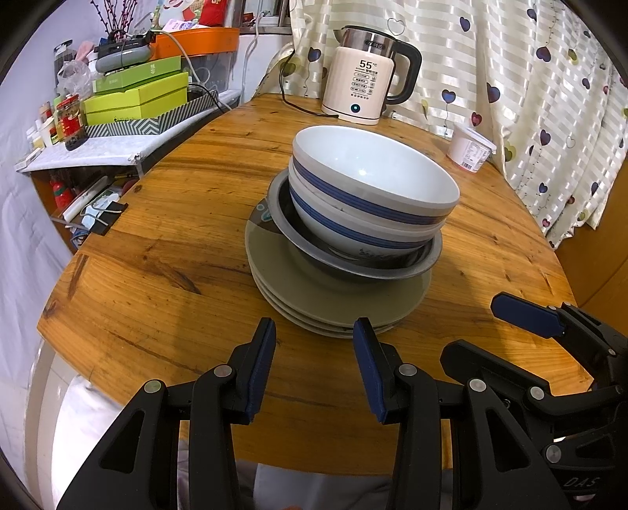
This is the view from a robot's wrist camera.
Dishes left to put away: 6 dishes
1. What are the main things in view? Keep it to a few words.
Table, bowls, plates, kettle, curtain, boxes, grippers
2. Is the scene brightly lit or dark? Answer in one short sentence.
The scene is brightly lit.
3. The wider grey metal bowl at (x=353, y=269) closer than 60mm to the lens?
No
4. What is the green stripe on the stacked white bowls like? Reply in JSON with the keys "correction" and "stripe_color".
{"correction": "The stripes on the white bowls are blue, not green.", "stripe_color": "blue"}
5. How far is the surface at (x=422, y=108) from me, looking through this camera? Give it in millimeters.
I'd estimate 553mm.
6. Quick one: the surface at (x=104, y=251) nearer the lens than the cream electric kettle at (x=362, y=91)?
Yes
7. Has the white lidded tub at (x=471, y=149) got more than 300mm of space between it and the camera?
Yes
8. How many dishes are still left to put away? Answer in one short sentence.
There are 6 dishes left to put away.
